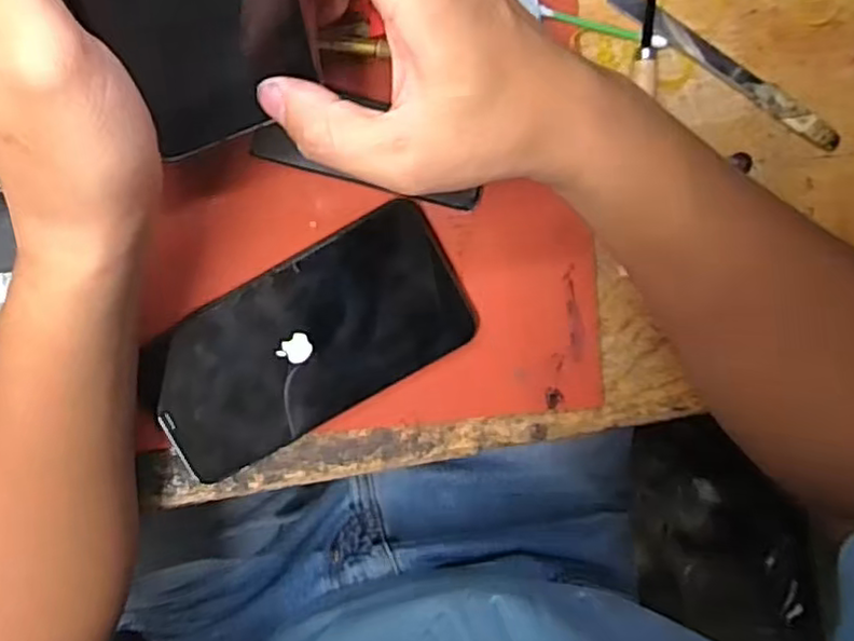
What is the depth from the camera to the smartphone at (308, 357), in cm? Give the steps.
Edges: (158, 423), (449, 260)
Physical span across the view ≈ 15.9 cm
Span in pixels = √((449 − 158)² + (423 − 260)²) = 334 px
Focal length ≈ 720 px
Depth = focal length × physical span / span in pixels = 720 × 15.9 / 334 = 34.3 cm
